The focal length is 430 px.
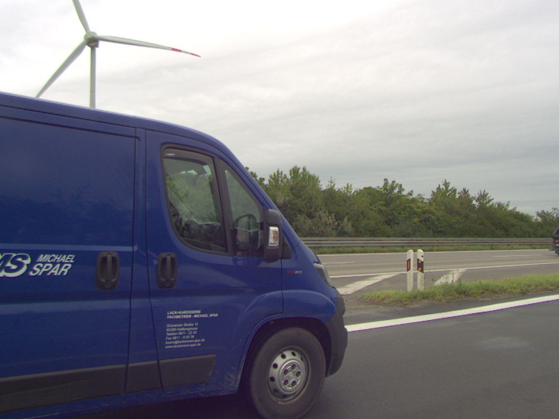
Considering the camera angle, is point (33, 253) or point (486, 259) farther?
point (486, 259)

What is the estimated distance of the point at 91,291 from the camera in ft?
8.28

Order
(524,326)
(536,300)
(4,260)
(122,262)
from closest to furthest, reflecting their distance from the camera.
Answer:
(4,260) < (122,262) < (524,326) < (536,300)

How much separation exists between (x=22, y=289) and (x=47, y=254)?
0.23m

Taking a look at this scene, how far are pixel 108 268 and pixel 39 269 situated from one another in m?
0.43

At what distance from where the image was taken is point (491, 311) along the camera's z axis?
8.04m

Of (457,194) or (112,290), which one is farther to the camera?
(457,194)

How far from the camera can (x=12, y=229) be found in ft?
7.33

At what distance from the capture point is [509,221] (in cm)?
4552

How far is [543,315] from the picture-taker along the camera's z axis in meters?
7.85

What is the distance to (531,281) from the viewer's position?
11.8 metres

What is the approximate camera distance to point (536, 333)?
6.51 metres

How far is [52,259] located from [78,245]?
0.16m

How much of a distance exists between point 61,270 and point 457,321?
21.2 feet

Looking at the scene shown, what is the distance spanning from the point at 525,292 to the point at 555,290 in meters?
1.18

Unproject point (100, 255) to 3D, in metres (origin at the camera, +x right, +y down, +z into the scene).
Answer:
(-1.14, 0.28, 2.64)

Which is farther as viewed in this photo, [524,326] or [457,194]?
[457,194]

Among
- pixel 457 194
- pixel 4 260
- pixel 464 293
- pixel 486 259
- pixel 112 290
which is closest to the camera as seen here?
pixel 4 260

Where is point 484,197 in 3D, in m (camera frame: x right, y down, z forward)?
(22.40, -1.21, 49.10)

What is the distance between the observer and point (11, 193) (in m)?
2.33

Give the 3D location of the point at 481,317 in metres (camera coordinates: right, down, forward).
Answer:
(3.47, 1.82, 7.63)

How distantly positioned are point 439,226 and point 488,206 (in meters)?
15.4

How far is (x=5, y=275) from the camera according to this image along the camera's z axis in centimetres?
224
